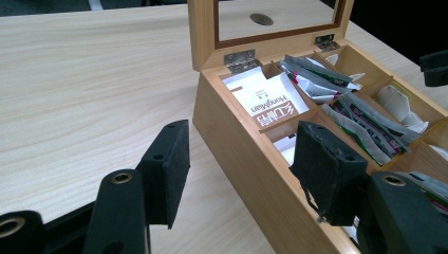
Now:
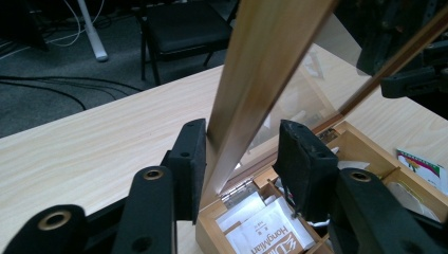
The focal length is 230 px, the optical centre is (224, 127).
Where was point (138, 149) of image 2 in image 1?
[140, 48]
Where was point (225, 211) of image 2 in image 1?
[229, 73]
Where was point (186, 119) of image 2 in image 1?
hidden
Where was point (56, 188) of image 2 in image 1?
[53, 65]
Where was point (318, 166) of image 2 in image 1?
on the gripper
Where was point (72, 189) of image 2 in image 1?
[70, 68]
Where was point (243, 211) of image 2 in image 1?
[246, 79]
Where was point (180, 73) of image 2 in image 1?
hidden
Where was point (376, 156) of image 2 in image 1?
[372, 67]
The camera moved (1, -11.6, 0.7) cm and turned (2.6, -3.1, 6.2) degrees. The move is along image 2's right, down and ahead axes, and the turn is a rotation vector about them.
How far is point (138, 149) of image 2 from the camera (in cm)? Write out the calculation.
In image 1: (140, 48)
Lens distortion: small
Without the rotation = (140, 48) rotated by (-2.6, 3.1, -6.2) degrees = (148, 69)
Disparity in y = 69 - 149 = -80 px
Pixels from centre = 69 - 127 = -58 px
Depth = (focal length × move down - pixels from centre × move ahead) / disparity = (230 × (-11.6) - (-58) × 0.7) / (-80) = (-2668 - (-40.6)) / (-80) = -2627.4 / (-80) = 32.8 cm
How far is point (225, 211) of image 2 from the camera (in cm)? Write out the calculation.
In image 1: (229, 73)
Lens distortion: small
Without the rotation = (229, 73) rotated by (-2.6, 3.1, -6.2) degrees = (236, 83)
Disparity in y = 83 - 211 = -128 px
Pixels from centre = 83 - 127 = -44 px
Depth = (focal length × move down - pixels from centre × move ahead) / disparity = (230 × (-11.6) - (-44) × 0.7) / (-128) = (-2668 - (-30.8)) / (-128) = -2637.2 / (-128) = 20.6 cm
